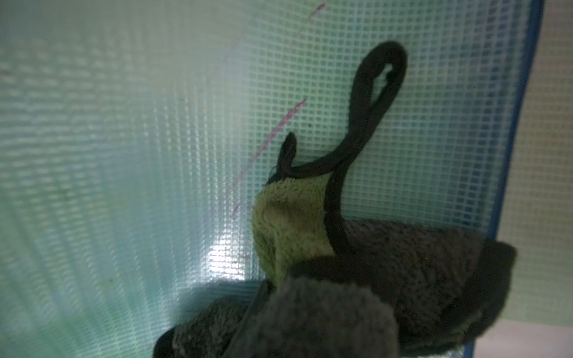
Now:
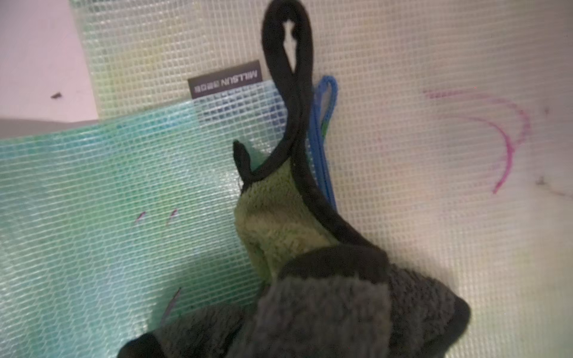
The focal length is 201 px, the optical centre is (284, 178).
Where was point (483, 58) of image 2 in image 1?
out of view
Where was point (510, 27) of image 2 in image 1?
out of view
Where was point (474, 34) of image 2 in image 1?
out of view
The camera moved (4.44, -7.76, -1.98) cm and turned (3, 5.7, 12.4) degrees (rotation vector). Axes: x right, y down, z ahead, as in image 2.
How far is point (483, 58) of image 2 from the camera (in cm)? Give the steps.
In image 1: out of view, so can't triangulate
Depth ≈ 10.8 cm
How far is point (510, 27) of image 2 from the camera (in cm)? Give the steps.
In image 1: out of view, so can't triangulate
Depth ≈ 10.7 cm
